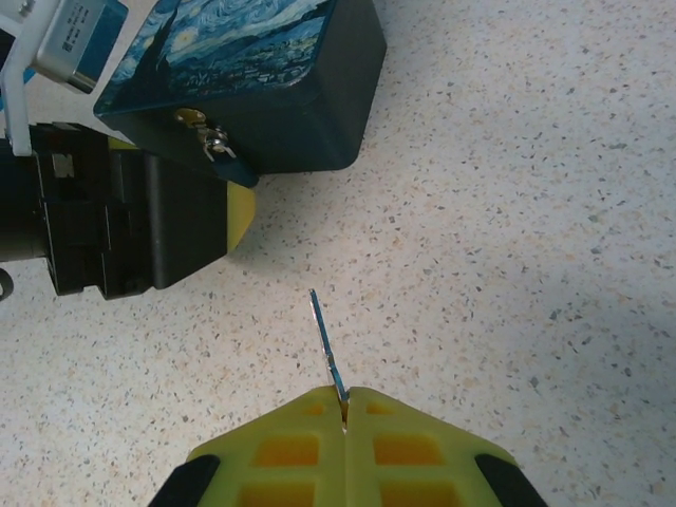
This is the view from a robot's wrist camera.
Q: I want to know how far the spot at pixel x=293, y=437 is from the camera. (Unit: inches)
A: around 2.8 in
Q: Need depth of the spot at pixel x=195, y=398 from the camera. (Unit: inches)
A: around 9.2 in
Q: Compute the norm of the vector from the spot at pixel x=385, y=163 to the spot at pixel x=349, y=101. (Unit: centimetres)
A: around 4.3 cm
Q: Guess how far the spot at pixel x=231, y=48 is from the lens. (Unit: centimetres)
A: around 24.6 cm
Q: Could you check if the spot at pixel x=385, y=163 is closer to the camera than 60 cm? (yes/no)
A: yes
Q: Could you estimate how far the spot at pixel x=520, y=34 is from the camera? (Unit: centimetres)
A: around 26.7 cm
